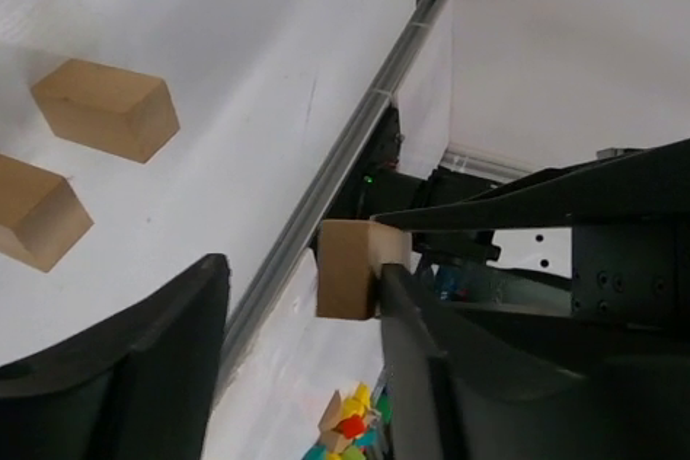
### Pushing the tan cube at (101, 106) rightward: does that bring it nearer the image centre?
yes

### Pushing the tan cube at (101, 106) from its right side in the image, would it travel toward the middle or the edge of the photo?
the edge

